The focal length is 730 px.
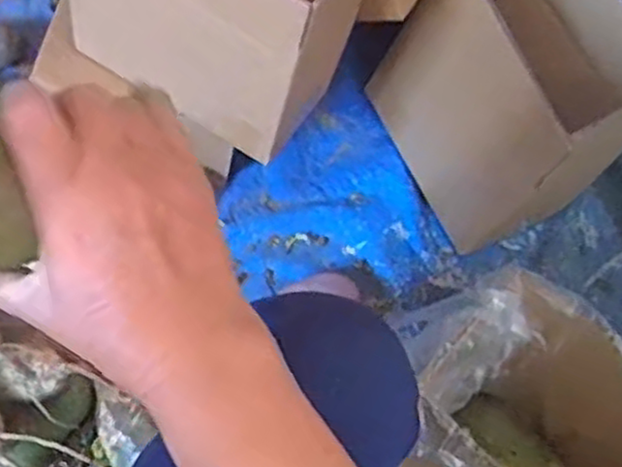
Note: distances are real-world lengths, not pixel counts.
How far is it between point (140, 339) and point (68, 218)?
0.173 ft

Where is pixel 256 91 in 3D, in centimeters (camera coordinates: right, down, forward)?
(-5.3, -13.5, 69.2)

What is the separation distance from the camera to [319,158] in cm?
90.2

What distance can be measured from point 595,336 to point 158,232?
338mm

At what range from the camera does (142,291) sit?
26.9 centimetres

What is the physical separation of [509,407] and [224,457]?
0.406 metres

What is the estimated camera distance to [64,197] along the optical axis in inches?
10.17

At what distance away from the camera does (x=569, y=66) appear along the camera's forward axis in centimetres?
72.2

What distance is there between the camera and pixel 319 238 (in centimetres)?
86.4

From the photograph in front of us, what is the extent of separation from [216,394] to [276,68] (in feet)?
1.446

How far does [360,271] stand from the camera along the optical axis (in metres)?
0.853

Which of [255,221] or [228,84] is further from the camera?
[255,221]

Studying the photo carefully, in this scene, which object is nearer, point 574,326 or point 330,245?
point 574,326

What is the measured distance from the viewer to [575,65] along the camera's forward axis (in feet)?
2.359

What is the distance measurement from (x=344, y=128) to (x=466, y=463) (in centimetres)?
53.5

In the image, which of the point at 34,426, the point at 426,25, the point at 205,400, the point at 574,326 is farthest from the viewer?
the point at 426,25

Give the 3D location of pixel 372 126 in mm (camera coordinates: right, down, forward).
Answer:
(75, -133, 916)

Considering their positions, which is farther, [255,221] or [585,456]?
[255,221]

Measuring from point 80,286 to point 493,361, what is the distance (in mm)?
350

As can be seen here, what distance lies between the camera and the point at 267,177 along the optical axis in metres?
0.888

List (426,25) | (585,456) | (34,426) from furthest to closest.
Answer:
(426,25) → (34,426) → (585,456)

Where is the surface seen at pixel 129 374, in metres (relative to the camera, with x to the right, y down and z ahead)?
(-0.069, 0.053, 0.270)

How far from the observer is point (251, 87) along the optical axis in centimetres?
69.2
